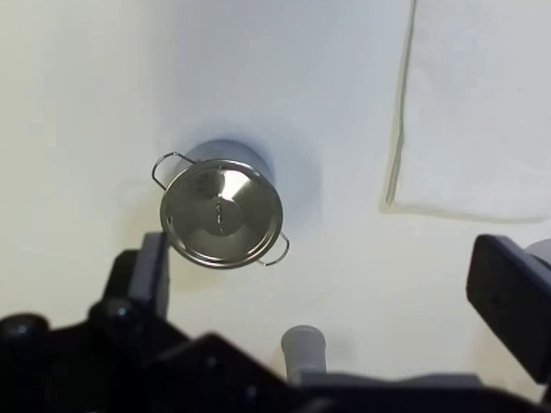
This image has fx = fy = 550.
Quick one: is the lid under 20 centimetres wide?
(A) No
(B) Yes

B

